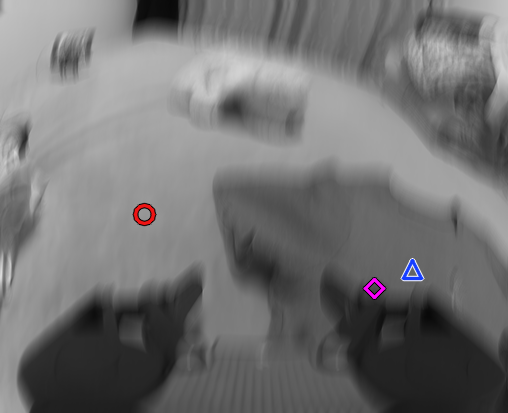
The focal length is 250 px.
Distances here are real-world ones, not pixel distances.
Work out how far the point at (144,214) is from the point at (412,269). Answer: 315 mm
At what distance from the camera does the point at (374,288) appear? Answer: 225 mm
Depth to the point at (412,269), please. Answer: 254 mm
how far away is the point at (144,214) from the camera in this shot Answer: 240 mm
